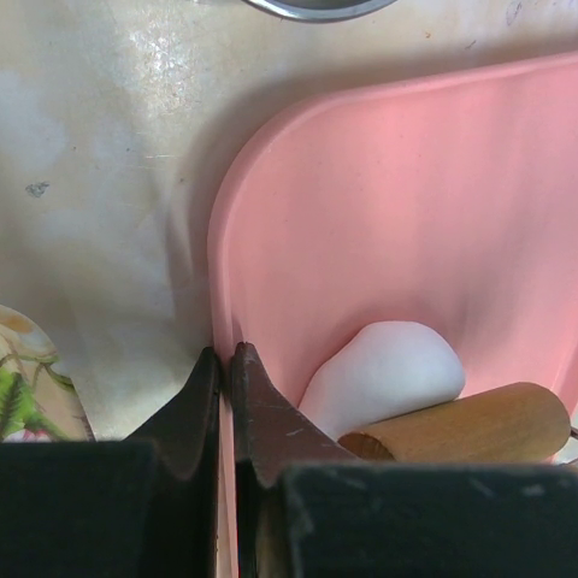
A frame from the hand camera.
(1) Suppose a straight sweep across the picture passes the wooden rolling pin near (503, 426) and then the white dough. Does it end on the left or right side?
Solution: left
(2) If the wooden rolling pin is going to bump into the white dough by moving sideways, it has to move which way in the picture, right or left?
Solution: left
